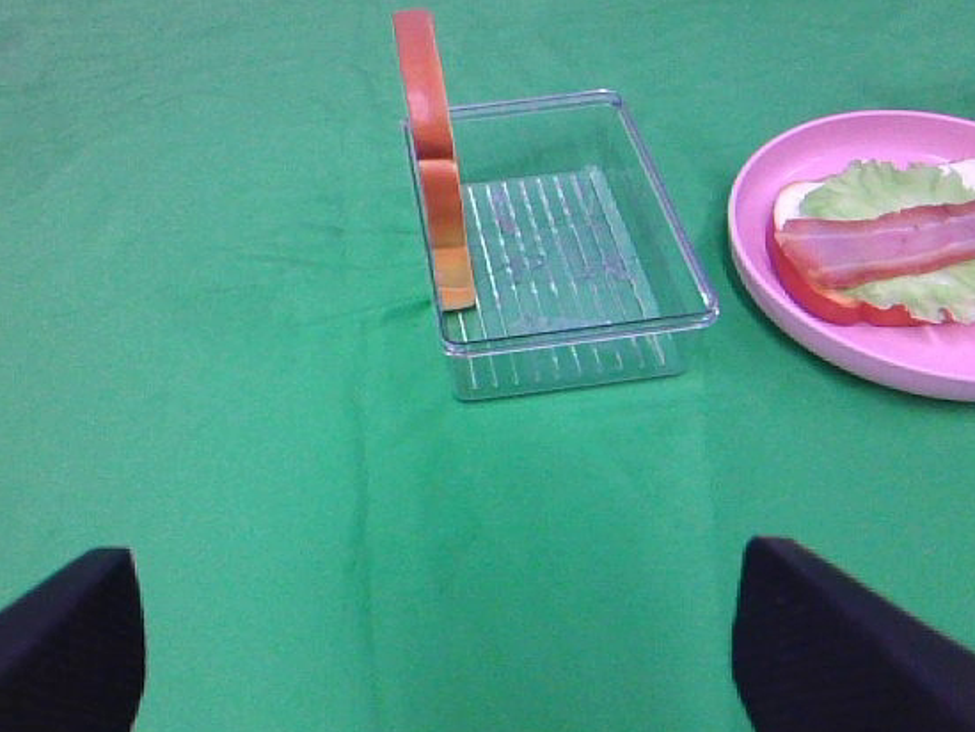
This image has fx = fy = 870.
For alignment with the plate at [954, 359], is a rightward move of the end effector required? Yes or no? Yes
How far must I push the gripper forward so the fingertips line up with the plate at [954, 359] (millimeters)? Approximately 310 mm
